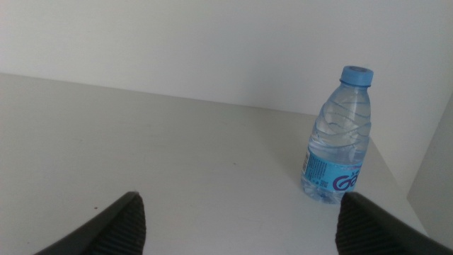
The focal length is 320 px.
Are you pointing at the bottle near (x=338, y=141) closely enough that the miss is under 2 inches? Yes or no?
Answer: No
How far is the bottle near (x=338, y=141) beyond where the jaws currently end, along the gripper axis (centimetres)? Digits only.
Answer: 23
